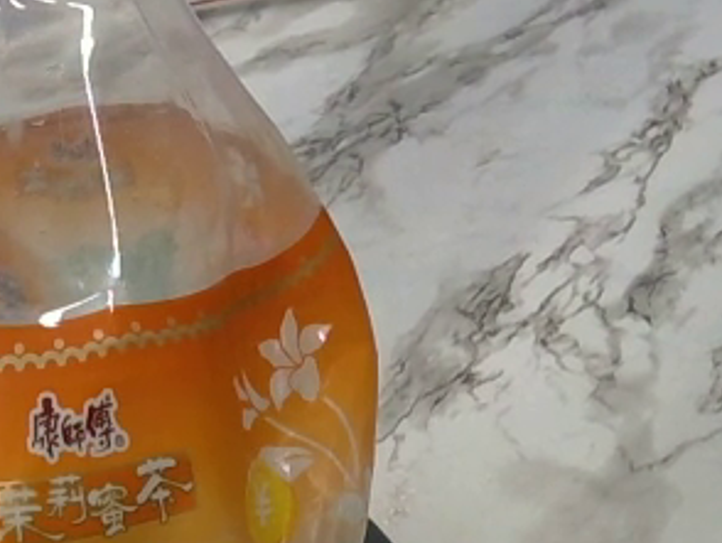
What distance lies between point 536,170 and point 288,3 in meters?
0.240

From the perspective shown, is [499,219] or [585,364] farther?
[499,219]

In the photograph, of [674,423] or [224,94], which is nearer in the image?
[224,94]

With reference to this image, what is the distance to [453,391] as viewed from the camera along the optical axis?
341 mm

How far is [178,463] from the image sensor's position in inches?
3.87

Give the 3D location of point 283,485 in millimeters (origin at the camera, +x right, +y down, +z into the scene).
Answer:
(-9, 24, 108)

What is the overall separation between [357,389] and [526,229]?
0.948 ft

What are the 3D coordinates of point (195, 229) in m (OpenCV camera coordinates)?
(-0.018, -0.004, 0.106)

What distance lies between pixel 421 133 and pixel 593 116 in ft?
0.249

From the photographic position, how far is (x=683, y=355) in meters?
0.334

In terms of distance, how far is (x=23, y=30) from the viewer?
104 millimetres

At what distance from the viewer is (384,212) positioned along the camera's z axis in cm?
42.8

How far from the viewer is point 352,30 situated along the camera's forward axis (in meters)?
0.558

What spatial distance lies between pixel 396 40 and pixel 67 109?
0.450 m

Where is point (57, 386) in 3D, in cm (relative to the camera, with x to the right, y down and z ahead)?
(-3.1, 1.2, 9.4)

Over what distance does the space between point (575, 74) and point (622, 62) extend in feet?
0.070

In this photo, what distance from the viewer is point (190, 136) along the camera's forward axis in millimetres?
109

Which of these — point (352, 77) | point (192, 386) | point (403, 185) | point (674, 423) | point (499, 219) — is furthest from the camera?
point (352, 77)

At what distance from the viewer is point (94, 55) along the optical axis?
10.6 centimetres

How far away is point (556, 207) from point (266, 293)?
308 mm

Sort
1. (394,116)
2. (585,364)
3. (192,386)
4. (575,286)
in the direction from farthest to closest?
(394,116)
(575,286)
(585,364)
(192,386)

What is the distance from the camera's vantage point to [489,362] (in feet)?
1.146
